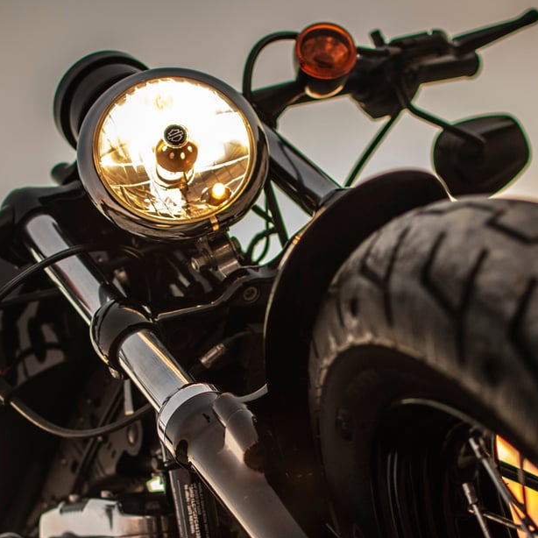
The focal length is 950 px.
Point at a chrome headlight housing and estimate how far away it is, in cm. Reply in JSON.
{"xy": [173, 154], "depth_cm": 81.8}
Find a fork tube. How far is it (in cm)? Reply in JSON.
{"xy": [93, 298], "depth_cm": 85.2}
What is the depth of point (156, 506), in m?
0.936
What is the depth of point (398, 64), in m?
1.120
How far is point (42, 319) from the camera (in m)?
1.057
